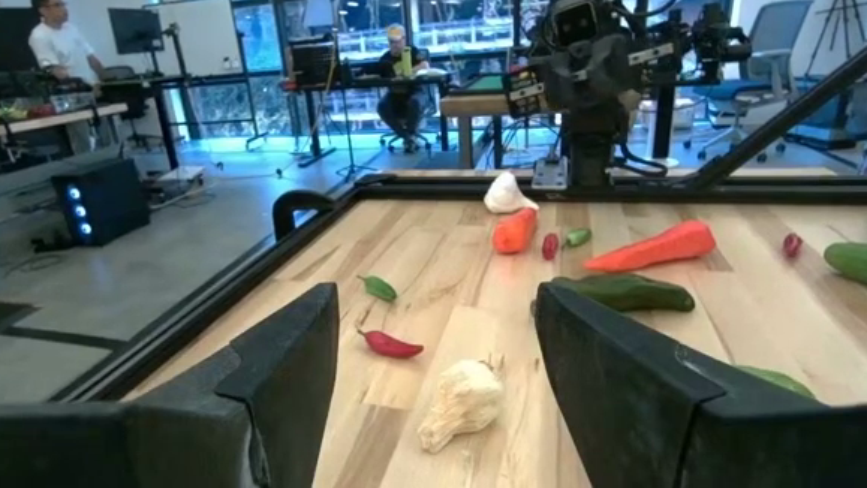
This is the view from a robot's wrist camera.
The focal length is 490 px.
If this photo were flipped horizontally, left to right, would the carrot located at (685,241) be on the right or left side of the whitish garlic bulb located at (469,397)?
left
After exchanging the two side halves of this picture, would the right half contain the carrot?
no
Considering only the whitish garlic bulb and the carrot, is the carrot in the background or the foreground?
the background
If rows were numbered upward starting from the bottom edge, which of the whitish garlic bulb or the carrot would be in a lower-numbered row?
the whitish garlic bulb
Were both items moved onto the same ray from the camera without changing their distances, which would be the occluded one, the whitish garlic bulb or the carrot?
the carrot
